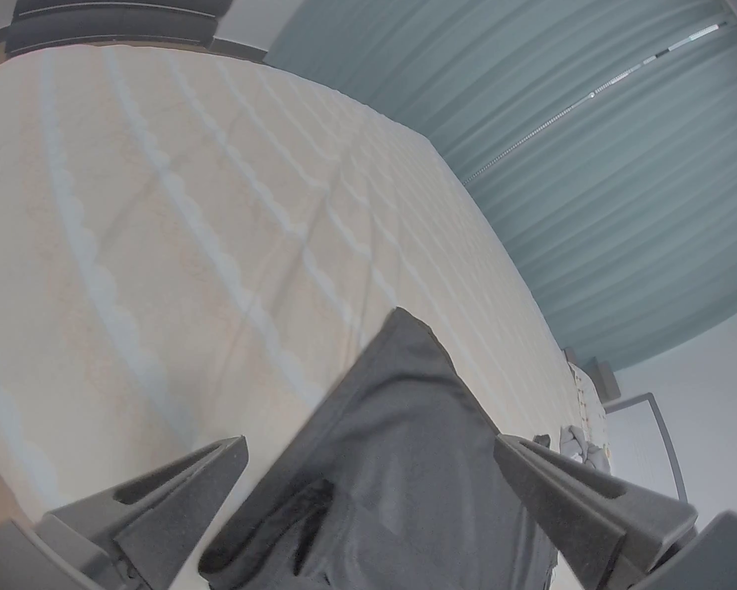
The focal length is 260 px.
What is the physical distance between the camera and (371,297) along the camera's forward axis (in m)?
0.258

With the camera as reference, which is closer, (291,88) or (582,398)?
(291,88)

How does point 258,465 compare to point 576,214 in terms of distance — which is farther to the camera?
point 576,214

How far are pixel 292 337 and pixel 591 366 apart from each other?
220.3cm

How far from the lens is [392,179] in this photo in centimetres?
47.6

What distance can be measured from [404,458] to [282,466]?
103mm

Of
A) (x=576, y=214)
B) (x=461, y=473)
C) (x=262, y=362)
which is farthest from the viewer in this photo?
(x=576, y=214)

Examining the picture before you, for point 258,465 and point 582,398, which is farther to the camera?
point 582,398

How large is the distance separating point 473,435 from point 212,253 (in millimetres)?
317

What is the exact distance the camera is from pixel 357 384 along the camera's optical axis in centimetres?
18.9

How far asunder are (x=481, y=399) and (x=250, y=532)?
320 millimetres

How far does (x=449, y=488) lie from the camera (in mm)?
199

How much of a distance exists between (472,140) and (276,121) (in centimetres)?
133.5

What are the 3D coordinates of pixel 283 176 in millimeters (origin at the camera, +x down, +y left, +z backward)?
(-126, 89, -255)

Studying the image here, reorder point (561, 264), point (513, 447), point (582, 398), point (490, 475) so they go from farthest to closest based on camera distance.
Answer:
point (561, 264), point (582, 398), point (490, 475), point (513, 447)

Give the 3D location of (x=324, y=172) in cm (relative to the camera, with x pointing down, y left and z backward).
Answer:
(-15.9, 5.6, -31.5)

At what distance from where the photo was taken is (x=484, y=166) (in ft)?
4.231

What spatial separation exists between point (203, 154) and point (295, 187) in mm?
97

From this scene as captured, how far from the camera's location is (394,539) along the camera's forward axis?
13.9 centimetres

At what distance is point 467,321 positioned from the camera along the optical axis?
0.402 m

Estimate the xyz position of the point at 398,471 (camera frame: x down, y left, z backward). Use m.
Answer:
(0.137, -0.024, -0.174)

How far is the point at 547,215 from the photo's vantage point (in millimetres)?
1247

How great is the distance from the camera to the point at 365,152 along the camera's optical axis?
0.457 metres
